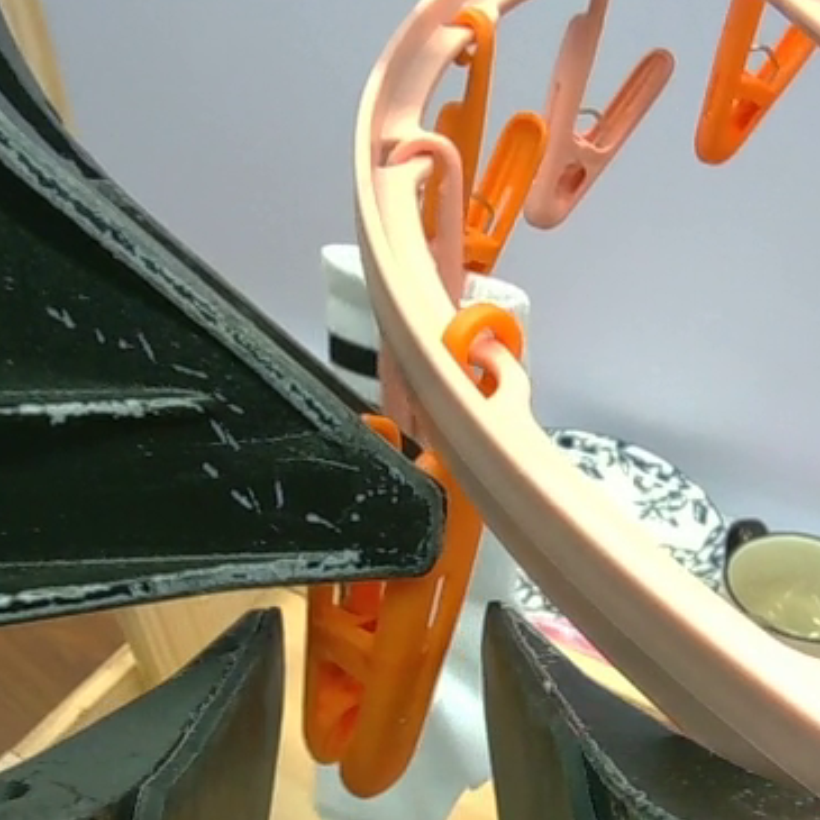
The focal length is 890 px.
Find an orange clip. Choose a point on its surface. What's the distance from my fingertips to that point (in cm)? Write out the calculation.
Where the fingertips would meet: pixel (380, 625), depth ≈ 14.9 cm
Orange clip: pixel (378, 634), depth ≈ 13.4 cm
Forward = object depth − fingertip depth = 13.4 − 14.9 = -1.5 cm
Right of the fingertips ≈ 0.0 cm
Down from the fingertips ≈ 0.0 cm
Straight-line distance = √(forward² + right² + down²) = √((-1.5)² + 0.0² + 0.0²) = 1.5 cm
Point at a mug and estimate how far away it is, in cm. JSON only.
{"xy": [807, 589], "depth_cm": 53.5}
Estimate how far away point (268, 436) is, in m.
0.112
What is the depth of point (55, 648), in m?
0.581
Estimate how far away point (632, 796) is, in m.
0.072
